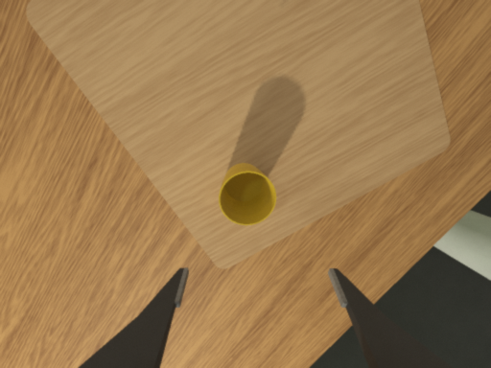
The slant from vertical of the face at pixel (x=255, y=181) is 90°.
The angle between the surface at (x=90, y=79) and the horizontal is 0°.
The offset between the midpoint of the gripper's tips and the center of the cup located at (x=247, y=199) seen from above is 2 cm.
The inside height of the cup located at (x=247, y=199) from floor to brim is 5 cm.
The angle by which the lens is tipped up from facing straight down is 18°.
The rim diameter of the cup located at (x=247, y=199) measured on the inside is 5 cm.
